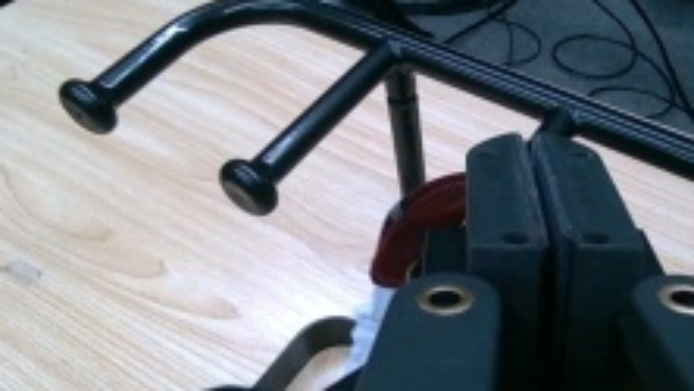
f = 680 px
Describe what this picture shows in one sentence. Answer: A dark gripper is close to a black metal rack with knobbed arms on a light wood-grain table, with a dark red item behind the gripper and black cables in the background.
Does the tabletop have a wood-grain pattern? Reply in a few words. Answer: Yes, it does.
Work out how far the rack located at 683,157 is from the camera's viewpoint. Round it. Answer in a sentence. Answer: Judging by eye, the rack located at 683,157 is 12 cm from the camera.
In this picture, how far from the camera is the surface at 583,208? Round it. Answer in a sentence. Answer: The camera sees the surface at 583,208 at a depth of 8 cm.
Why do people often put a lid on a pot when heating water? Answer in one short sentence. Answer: A lid traps heat so the water boils faster.
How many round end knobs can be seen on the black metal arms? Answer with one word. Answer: Two
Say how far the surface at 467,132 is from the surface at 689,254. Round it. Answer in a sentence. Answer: The segment joining the surface at 467,132 and the surface at 689,254 has a length of 15 cm.
